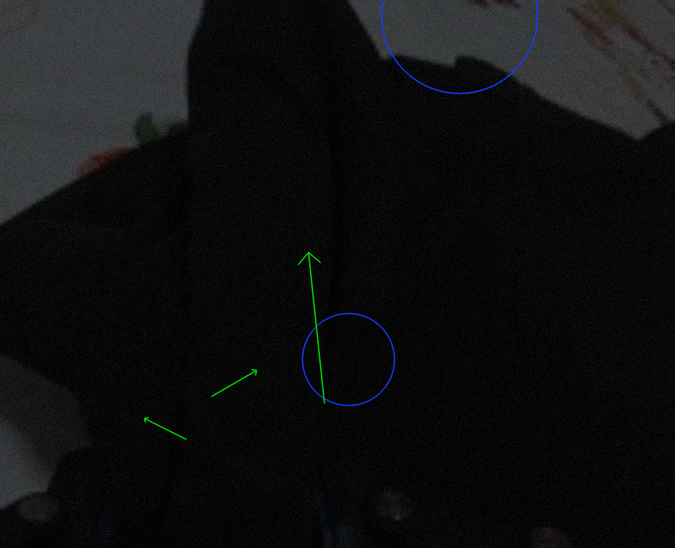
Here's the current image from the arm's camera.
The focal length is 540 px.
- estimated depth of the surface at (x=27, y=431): 13.3 centimetres.
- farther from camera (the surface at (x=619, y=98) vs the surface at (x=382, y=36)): The surface at (x=619, y=98).
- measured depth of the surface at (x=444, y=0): 44.8 centimetres.
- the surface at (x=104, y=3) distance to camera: 27.1 centimetres.
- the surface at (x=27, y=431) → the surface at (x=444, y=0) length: 47.7 centimetres.
